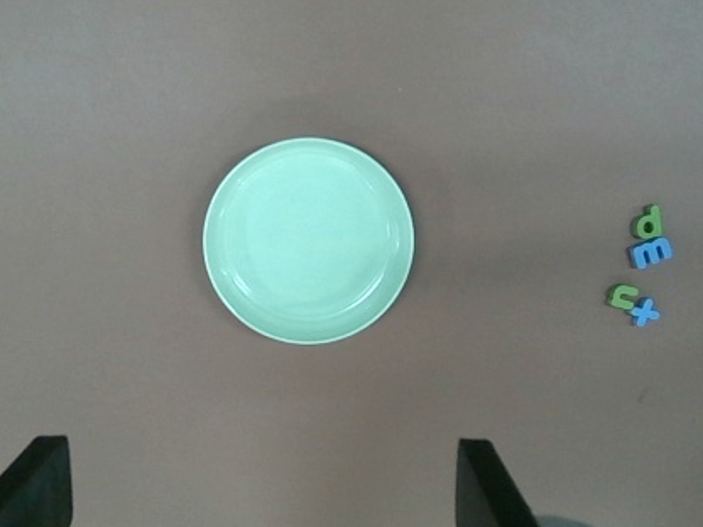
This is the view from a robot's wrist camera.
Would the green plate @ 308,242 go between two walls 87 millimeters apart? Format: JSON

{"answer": false}

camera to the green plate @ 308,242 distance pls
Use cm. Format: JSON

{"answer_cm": 64.4}

